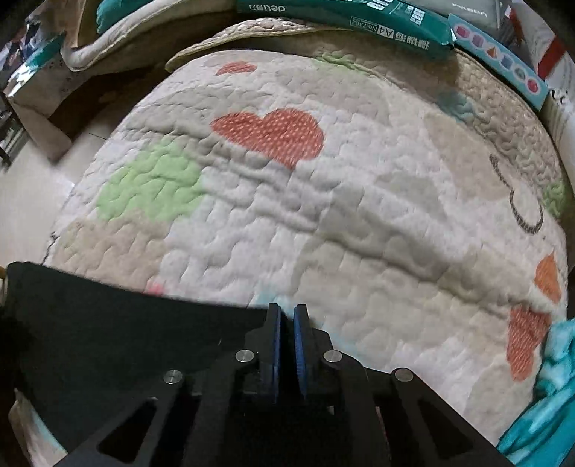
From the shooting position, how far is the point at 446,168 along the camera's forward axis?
0.553ft

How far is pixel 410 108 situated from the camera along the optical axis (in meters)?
0.199

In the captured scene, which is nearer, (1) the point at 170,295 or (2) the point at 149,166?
(1) the point at 170,295

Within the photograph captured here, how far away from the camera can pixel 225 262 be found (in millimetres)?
132

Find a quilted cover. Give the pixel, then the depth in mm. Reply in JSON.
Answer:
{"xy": [325, 186], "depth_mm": 142}

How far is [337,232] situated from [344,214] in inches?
0.47

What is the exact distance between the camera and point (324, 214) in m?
0.138

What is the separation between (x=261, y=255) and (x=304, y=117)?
11.9cm

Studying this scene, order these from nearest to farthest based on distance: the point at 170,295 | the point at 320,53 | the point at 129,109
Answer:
the point at 170,295 < the point at 320,53 < the point at 129,109

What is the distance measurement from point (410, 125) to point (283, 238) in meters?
0.171

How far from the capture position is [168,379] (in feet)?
0.195

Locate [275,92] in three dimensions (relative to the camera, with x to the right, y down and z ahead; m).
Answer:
(-0.011, -0.131, 0.186)

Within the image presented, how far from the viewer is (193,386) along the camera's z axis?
61 millimetres

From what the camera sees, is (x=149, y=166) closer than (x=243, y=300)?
No

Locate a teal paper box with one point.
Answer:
(344, 17)

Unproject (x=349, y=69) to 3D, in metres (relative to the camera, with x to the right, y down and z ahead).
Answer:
(0.077, -0.206, 0.229)

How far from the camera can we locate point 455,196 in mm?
158

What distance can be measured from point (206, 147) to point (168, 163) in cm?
3.1

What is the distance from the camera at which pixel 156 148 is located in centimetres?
15.7
